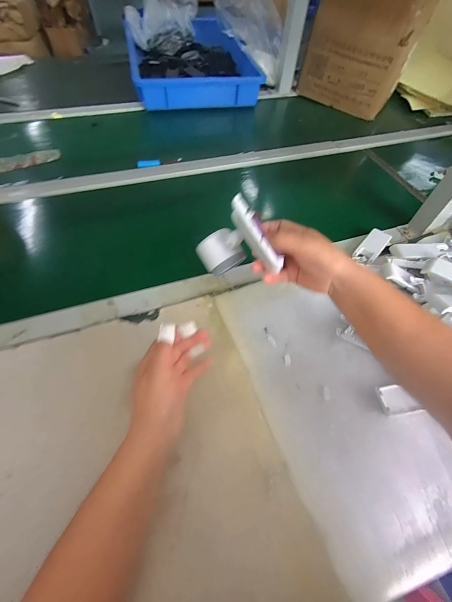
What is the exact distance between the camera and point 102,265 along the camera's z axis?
103.2 centimetres

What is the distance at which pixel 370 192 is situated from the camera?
741 mm

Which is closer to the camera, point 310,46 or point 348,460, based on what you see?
point 348,460

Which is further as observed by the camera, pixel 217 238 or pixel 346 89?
pixel 346 89

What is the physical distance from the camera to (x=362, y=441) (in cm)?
35.0

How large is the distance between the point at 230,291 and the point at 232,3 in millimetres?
949

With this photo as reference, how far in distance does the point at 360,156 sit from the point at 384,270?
442 mm

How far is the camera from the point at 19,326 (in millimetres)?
405

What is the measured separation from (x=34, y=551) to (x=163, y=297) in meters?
0.328

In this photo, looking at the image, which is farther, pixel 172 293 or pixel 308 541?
pixel 172 293

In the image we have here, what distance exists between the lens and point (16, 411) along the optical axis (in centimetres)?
36.6

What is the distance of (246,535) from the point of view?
0.984 feet

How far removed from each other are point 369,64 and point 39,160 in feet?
2.935

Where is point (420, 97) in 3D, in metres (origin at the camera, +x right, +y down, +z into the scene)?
(0.635, -0.667, 0.912)

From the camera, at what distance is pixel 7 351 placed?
392 millimetres

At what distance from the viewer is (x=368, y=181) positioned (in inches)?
28.99

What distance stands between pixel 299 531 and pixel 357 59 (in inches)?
42.13

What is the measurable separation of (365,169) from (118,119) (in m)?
0.714

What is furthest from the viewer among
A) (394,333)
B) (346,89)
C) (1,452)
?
(346,89)

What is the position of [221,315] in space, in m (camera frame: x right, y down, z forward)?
(-0.007, 0.022, 0.443)

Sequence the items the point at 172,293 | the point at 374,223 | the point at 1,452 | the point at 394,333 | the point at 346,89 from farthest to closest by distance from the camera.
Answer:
the point at 346,89
the point at 374,223
the point at 172,293
the point at 1,452
the point at 394,333

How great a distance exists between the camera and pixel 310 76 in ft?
2.834

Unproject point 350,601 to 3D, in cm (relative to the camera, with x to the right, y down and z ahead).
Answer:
(12.1, 29.3, 27.2)
